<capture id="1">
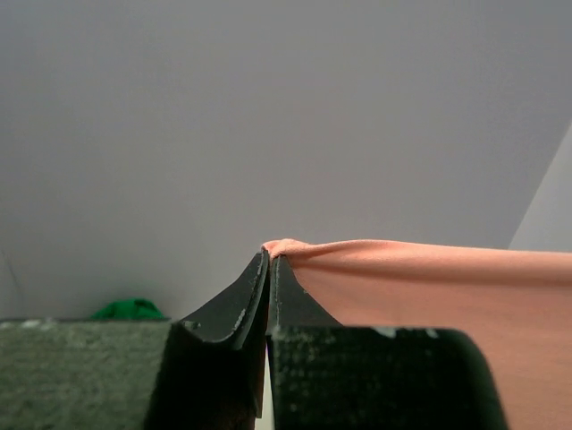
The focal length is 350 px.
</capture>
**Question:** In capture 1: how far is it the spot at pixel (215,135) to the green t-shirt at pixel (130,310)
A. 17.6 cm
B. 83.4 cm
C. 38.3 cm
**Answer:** C. 38.3 cm

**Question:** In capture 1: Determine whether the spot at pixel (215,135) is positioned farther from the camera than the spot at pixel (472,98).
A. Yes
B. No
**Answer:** B. No

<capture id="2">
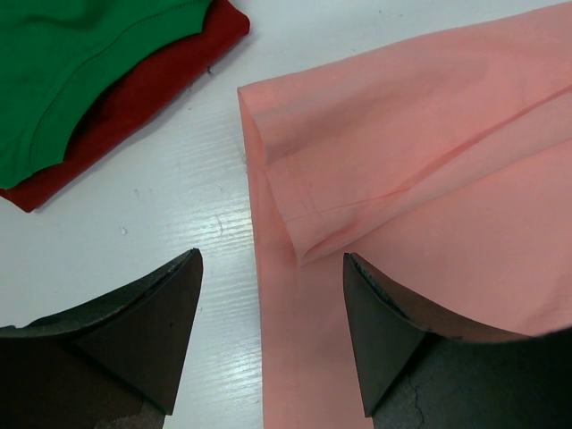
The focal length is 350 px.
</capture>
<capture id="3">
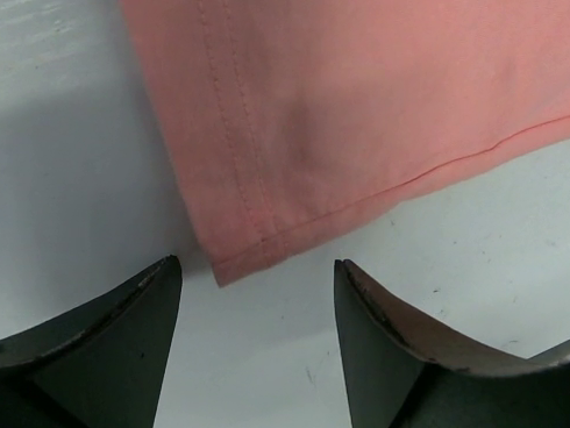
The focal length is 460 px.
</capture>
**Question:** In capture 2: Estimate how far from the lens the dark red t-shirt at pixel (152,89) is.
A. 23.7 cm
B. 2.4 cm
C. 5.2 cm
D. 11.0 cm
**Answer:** A. 23.7 cm

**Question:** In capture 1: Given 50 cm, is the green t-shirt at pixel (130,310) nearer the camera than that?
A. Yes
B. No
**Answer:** B. No

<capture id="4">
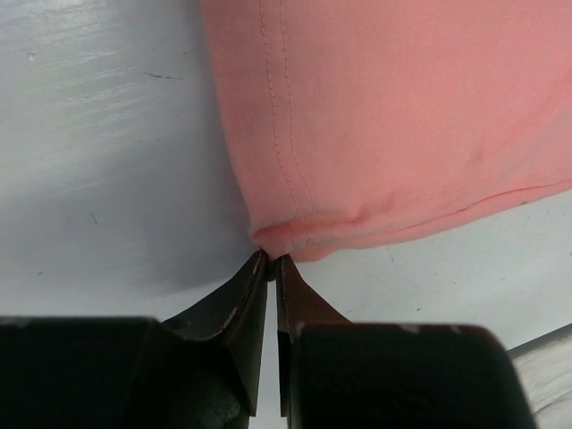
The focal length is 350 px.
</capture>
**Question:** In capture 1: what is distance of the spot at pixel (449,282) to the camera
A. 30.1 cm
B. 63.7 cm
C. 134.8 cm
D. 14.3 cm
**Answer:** D. 14.3 cm

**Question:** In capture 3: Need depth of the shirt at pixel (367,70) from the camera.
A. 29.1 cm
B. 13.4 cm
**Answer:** B. 13.4 cm

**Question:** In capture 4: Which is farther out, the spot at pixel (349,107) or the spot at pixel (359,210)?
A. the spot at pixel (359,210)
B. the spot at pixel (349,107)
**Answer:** A. the spot at pixel (359,210)

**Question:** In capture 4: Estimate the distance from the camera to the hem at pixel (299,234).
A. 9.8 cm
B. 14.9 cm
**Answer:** B. 14.9 cm

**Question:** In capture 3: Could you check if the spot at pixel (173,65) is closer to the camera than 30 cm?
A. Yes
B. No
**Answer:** A. Yes

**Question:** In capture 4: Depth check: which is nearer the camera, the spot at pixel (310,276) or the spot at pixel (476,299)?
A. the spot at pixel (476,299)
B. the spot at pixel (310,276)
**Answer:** B. the spot at pixel (310,276)

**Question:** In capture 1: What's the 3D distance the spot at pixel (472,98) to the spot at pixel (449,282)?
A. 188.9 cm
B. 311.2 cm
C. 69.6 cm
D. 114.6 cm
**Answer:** C. 69.6 cm

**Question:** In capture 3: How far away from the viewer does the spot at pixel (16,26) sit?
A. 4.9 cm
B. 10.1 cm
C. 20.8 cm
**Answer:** B. 10.1 cm

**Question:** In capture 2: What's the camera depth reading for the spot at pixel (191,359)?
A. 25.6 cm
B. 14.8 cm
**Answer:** A. 25.6 cm

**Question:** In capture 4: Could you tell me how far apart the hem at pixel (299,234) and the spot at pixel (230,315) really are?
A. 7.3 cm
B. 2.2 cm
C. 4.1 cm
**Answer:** A. 7.3 cm

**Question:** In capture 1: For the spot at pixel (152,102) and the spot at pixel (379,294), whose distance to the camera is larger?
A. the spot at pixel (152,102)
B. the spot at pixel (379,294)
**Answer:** A. the spot at pixel (152,102)

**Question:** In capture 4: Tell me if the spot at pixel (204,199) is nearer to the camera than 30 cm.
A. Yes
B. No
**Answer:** A. Yes

